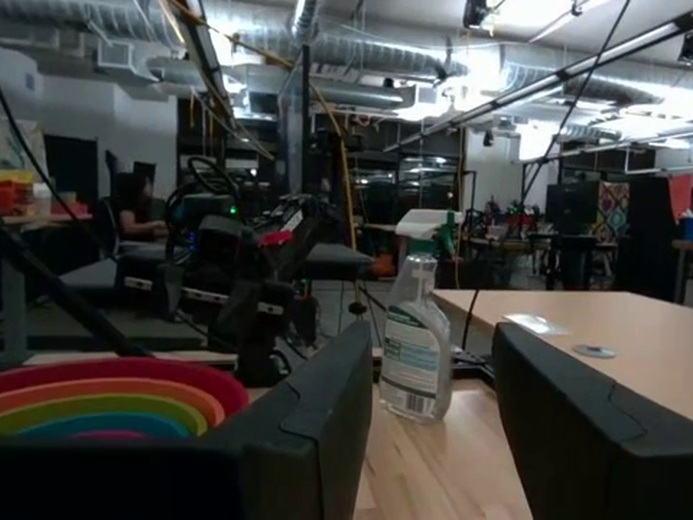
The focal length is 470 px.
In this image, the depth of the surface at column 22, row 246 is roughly 64.8 cm.
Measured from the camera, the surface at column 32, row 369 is 43.9 cm away.
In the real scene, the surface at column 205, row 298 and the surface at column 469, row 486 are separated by 34.1 cm, point to point.
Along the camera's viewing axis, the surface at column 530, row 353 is 8.3 cm out.
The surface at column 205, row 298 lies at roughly 53.2 cm from the camera.
